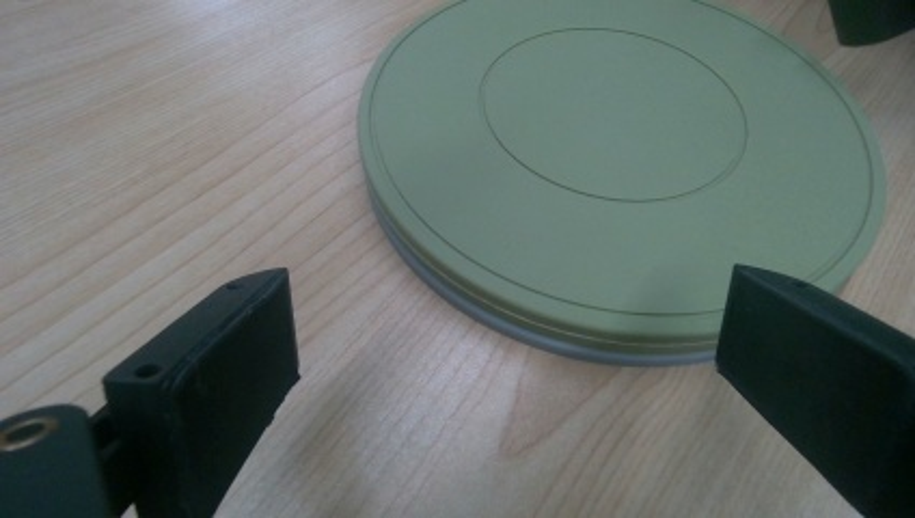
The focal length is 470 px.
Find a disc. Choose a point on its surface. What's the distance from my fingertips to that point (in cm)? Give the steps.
Where the fingertips would meet: pixel (497, 290), depth ≈ 11.4 cm
Disc: pixel (626, 162), depth ≈ 13.5 cm
Ahead = object depth − fingertip depth = 13.5 − 11.4 = 2.1 cm
Right of the fingertips ≈ 3.9 cm
Down from the fingertips ≈ -3.5 cm
Distance = √(ahead² + right² + down²) = √(2.1² + 3.9² + (-3.5)²) = 5.6 cm
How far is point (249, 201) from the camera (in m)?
0.15
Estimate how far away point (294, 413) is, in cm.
11.2
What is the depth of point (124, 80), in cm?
17.9
